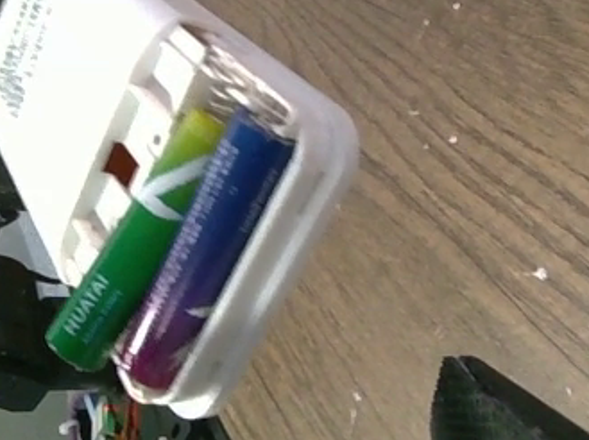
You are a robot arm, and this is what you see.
### If a wiper moved leftward across the whole photo, which would it pass later, the purple-blue battery at pixel <249, 160> or the green battery at pixel <81, 335>?
1. the green battery 2. the purple-blue battery
1. the green battery

### From the camera's view, the space between the green battery at pixel <81, 335> and the purple-blue battery at pixel <249, 160> lies on which side of the green battery at pixel <81, 335>, right or left?
1. left 2. right
2. right

